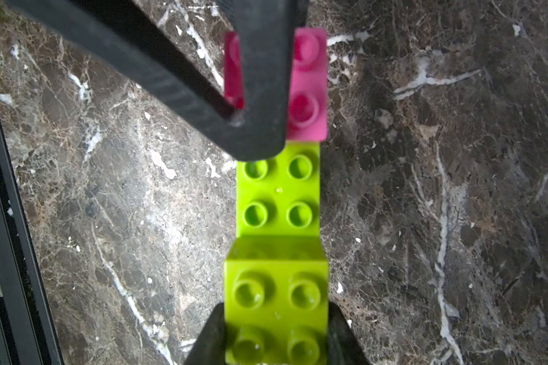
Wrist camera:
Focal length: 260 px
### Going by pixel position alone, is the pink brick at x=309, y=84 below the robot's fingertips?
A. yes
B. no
B

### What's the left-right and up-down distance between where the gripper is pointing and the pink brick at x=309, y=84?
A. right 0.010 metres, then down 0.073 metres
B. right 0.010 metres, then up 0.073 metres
B

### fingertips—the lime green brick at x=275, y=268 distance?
0.028 metres

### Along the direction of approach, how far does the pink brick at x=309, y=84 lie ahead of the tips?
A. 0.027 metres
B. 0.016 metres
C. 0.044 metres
B

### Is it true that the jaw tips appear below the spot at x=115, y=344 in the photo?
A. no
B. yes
A

